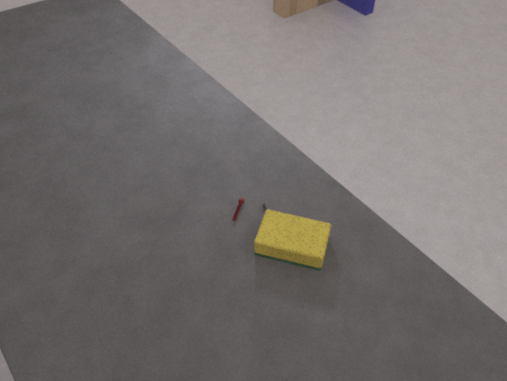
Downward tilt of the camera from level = 48 deg
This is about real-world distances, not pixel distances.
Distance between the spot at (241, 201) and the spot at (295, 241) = 13.2 centimeters
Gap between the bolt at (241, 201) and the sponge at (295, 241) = 4.5 centimeters
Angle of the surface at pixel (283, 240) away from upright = 90 deg
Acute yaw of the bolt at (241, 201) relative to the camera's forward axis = 16 deg
